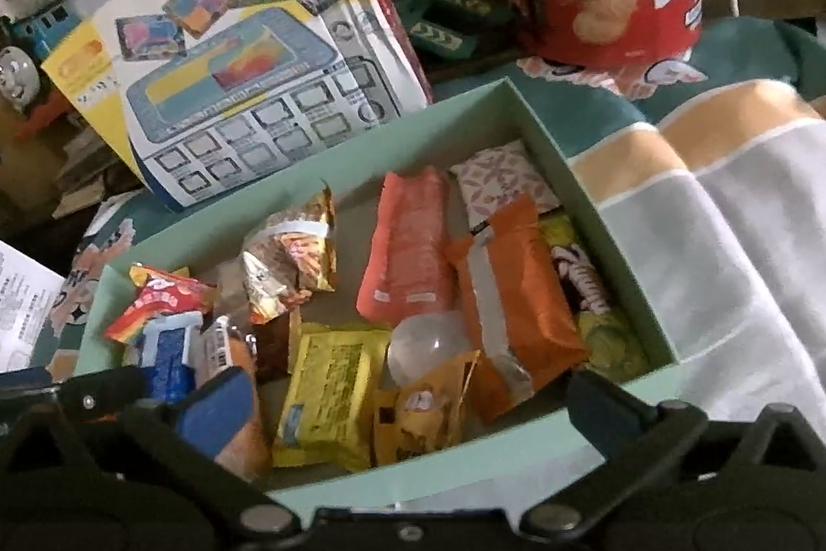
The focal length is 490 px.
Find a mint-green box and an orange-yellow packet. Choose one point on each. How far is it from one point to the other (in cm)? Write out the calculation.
Mint-green box: pixel (449, 131), depth ≈ 35.9 cm
Orange-yellow packet: pixel (516, 310), depth ≈ 24.1 cm
Offset in the image plane ≈ 12.3 cm
Depth offset = 35.9 - 24.1 = 11.8 cm
Distance = √(offset in the image plane² + depth offset²) = √(12.3² + 11.8²) = 17.0 cm
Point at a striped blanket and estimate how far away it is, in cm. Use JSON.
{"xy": [751, 176], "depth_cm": 26.9}
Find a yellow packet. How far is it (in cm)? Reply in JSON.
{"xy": [325, 423], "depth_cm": 25.7}
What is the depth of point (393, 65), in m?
0.392
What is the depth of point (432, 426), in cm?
22.5
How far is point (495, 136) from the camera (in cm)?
36.6
